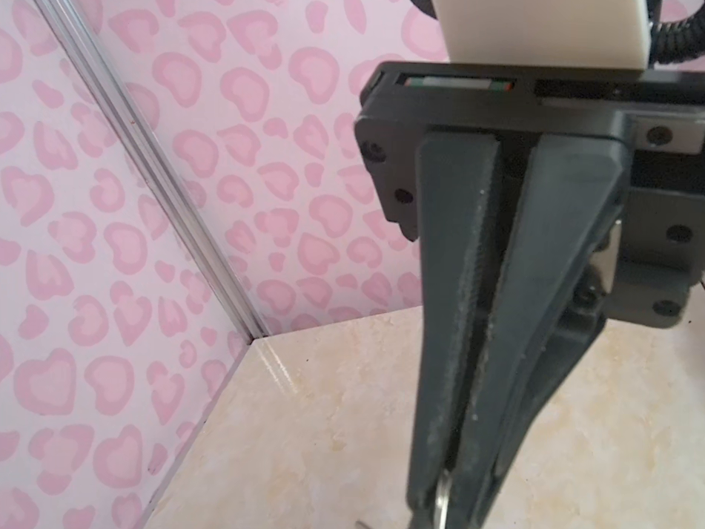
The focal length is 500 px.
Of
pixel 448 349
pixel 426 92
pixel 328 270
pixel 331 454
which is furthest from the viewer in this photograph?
pixel 328 270

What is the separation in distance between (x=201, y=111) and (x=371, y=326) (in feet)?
1.297

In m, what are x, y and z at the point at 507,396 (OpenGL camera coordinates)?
(0.031, -0.025, -0.097)

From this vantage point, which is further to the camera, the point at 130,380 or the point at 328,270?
the point at 328,270

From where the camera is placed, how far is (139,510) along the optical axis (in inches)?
27.85

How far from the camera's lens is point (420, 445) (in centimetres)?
10.1

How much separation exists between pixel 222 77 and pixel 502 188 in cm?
70.5

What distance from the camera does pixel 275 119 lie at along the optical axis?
762 millimetres

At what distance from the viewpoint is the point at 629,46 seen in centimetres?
10.6

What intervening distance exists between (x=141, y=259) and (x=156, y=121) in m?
0.196

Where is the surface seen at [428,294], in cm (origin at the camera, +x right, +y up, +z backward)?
(1.8, -0.6, -11.1)

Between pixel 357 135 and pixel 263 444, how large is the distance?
61.9cm

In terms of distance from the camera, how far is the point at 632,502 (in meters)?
0.409

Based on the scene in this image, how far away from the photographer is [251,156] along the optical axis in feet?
2.629

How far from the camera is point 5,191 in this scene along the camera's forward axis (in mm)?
647

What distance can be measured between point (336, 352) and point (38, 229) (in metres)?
0.404

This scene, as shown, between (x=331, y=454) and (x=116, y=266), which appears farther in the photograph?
(x=116, y=266)

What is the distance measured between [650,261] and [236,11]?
0.691 metres

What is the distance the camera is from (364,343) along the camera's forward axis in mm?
771

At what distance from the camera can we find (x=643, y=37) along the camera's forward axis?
10.2 centimetres

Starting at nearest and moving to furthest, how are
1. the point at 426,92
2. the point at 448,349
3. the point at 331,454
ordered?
the point at 448,349, the point at 426,92, the point at 331,454

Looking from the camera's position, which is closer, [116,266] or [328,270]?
[116,266]

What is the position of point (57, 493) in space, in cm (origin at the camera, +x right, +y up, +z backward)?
(-32.4, -24.0, -62.7)
